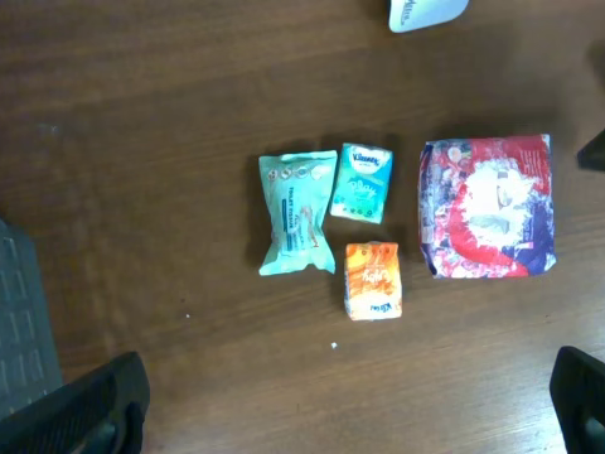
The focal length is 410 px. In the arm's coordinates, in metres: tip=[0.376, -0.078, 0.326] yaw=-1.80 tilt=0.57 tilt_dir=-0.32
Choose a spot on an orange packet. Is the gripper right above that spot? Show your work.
Orange packet: at (372, 260)
Where the gripper would land: (334, 295)
Error right in the picture ≈ 0.038 m
Error up in the picture ≈ 0.037 m
Picture right, in the arm's axes = (cos(yaw), sin(yaw)) = (cos(-1.80), sin(-1.80)) = (-0.227, -0.974)
Picture up, in the arm's axes = (-sin(yaw), cos(yaw)) = (0.974, -0.227)
Move = error right × picture right + error up × picture up = 0.038 × (-0.227, -0.974) + 0.037 × (0.974, -0.227) = (0.027, -0.045) m
Target = tip + move = (0.376, -0.078) + (0.027, -0.045) = (0.403, -0.123) m
Length of the move = √(0.027² + (-0.045)²) = 0.052 m
Lined up (within 0.02 m)? 0.052 ≥ 0.02, so no
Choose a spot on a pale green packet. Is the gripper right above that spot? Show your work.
Pale green packet: at (296, 174)
Where the gripper would land: (334, 295)
Error right in the picture ≈ -0.038 m
Error up in the picture ≈ 0.118 m
Picture right, in the arm's axes = (cos(yaw), sin(yaw)) = (cos(-1.80), sin(-1.80)) = (-0.227, -0.974)
Picture up, in the arm's axes = (-sin(yaw), cos(yaw)) = (0.974, -0.227)
Move = error right × picture right + error up × picture up = -0.038 × (-0.227, -0.974) + 0.118 × (0.974, -0.227) = (0.124, 0.010) m
Target = tip + move = (0.376, -0.078) + (0.124, 0.010) = (0.500, -0.068) m
Length of the move = √(0.124² + 0.010²) = 0.124 m
Lined up (within 0.02 m)? 0.124 ≥ 0.02, so no
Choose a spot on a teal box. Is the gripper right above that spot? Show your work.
Teal box: at (367, 162)
Where the gripper would land: (334, 295)
Error right in the picture ≈ 0.031 m
Error up in the picture ≈ 0.135 m
Picture right, in the arm's axes = (cos(yaw), sin(yaw)) = (cos(-1.80), sin(-1.80)) = (-0.227, -0.974)
Picture up, in the arm's axes = (-sin(yaw), cos(yaw)) = (0.974, -0.227)
Move = error right × picture right + error up × picture up = 0.031 × (-0.227, -0.974) + 0.135 × (0.974, -0.227) = (0.124, -0.061) m
Target = tip + move = (0.376, -0.078) + (0.124, -0.061) = (0.500, -0.139) m
Length of the move = √(0.124² + (-0.061)²) = 0.138 m
Lined up (within 0.02 m)? 0.138 ≥ 0.02, so no
